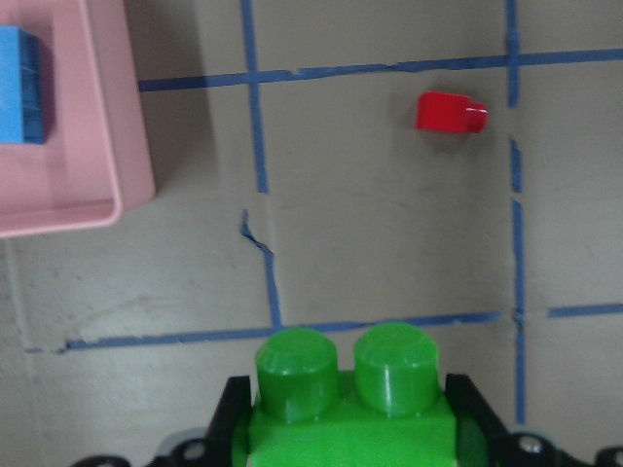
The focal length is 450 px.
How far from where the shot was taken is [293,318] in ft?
1.447

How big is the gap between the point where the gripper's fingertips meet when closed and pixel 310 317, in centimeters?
28.2

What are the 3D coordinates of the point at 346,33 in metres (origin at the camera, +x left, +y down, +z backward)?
(-0.029, -0.178, -0.399)

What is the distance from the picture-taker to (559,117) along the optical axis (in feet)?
1.348

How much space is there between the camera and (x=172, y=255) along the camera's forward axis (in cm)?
43.0

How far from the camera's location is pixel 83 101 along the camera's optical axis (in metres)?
0.403

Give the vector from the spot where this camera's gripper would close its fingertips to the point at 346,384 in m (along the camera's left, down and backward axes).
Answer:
(0.001, -0.009, 0.013)

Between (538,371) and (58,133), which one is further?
(538,371)

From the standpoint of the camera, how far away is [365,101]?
0.409 metres

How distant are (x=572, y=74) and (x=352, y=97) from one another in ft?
0.653

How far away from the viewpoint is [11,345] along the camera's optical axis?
442 millimetres

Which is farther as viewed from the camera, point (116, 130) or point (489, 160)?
point (489, 160)

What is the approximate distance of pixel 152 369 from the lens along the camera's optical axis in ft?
1.472

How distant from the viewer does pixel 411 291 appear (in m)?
0.437

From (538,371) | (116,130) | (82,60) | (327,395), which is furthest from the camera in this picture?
(538,371)

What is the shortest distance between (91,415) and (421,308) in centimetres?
34.7

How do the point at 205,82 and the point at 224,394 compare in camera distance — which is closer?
the point at 224,394

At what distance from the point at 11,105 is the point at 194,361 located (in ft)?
0.913

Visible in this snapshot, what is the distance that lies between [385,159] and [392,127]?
2.9 cm

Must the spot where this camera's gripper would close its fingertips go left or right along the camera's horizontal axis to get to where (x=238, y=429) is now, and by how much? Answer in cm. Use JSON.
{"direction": "left", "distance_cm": 3.3}

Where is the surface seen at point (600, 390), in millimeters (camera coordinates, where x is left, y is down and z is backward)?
(-291, 158, -456)

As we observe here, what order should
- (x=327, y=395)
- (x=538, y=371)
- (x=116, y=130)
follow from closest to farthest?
(x=327, y=395), (x=116, y=130), (x=538, y=371)

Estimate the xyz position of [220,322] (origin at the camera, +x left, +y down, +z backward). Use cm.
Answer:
(9.0, 8.5, -44.1)

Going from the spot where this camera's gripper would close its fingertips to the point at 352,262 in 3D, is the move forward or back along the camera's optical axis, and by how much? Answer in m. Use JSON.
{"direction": "forward", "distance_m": 0.272}

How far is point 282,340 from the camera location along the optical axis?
0.483ft

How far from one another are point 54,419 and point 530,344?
0.483 metres

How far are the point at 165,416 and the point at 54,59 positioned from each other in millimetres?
353
